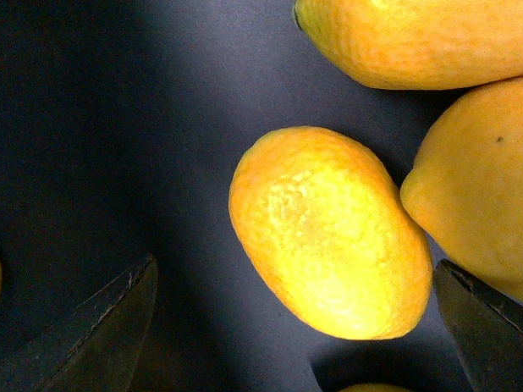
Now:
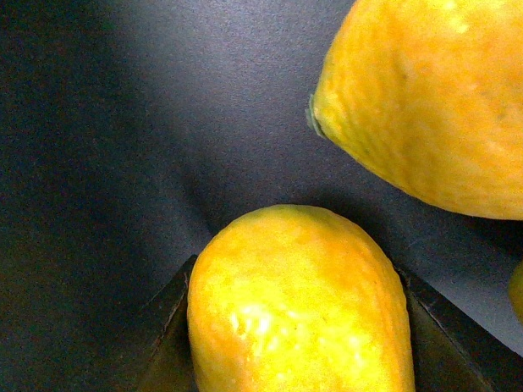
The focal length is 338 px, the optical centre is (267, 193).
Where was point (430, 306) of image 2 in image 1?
on the gripper
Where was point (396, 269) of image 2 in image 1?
on the gripper
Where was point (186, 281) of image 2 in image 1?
on the gripper
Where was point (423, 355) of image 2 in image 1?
on the gripper
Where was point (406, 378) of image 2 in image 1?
moved
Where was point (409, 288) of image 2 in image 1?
on the gripper
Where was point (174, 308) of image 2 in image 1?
on the gripper
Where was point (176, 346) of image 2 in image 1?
on the gripper
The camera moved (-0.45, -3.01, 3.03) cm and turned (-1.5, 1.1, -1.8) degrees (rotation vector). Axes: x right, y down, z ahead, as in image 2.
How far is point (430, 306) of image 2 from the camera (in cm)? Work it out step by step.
In image 1: it moves with the camera, so can't triangulate
Depth: about 7.7 cm
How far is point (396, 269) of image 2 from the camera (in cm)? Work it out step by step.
In image 1: it moves with the camera, so can't triangulate
Depth: about 9.2 cm
